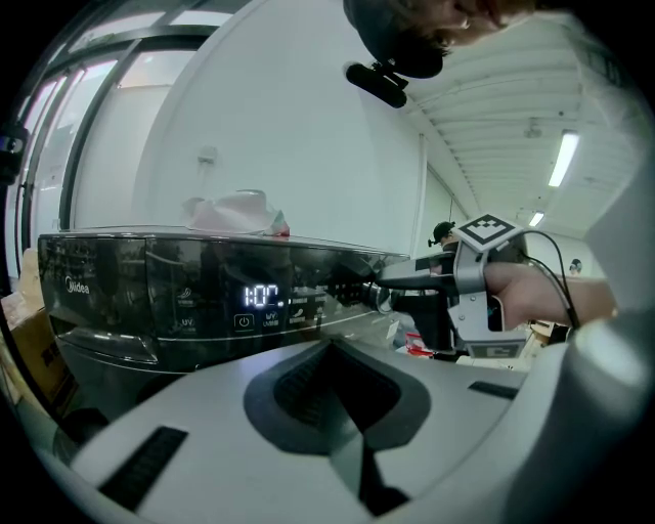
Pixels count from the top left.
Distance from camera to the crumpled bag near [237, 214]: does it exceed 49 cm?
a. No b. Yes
a. No
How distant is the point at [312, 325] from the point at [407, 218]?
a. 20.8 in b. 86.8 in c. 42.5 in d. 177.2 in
b. 86.8 in
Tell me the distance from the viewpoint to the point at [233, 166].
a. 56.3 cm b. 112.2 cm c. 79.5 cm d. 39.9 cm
c. 79.5 cm
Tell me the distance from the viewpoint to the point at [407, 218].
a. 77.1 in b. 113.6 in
a. 77.1 in
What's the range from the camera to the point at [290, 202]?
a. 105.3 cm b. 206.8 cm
a. 105.3 cm
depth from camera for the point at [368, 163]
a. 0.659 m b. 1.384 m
b. 1.384 m
